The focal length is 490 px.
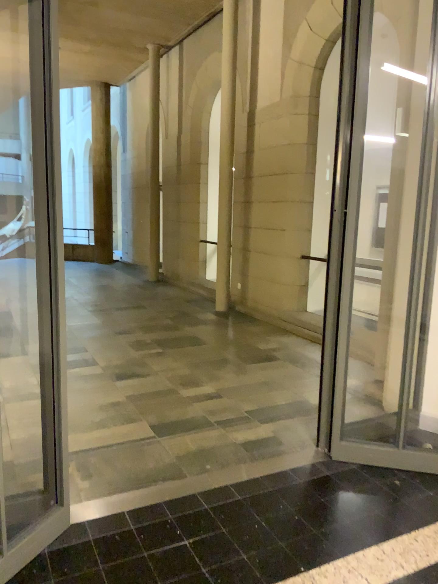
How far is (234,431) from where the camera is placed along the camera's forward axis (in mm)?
3445

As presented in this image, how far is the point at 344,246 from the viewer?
289cm

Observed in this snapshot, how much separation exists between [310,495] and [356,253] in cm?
140

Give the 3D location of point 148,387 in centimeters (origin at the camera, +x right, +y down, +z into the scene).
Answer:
(-60, 88, 420)

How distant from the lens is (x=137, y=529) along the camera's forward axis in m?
2.37

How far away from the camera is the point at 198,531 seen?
2.36 m

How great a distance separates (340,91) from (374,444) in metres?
2.17

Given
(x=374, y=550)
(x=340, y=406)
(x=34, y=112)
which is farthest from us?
(x=340, y=406)

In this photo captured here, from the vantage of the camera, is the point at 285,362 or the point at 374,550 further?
the point at 285,362

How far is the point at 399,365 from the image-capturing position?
2.92 metres

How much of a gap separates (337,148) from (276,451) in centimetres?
195

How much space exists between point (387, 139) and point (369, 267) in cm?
73

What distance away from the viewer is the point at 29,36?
2.09 metres

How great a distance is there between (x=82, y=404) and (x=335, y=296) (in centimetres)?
215

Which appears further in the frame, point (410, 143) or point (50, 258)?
point (410, 143)

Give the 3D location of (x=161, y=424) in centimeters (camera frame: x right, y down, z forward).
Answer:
(-41, 100, 351)

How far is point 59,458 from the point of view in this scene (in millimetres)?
2389

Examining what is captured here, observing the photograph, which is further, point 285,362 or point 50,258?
point 285,362

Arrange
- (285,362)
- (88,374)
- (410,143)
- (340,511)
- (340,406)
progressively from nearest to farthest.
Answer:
(340,511) → (410,143) → (340,406) → (88,374) → (285,362)

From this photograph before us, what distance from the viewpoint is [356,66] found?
2752 mm

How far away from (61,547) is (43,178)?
1661mm

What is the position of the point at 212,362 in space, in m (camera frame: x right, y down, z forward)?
(-0.06, 0.78, 4.90)

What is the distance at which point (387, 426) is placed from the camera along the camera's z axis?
3.29 meters
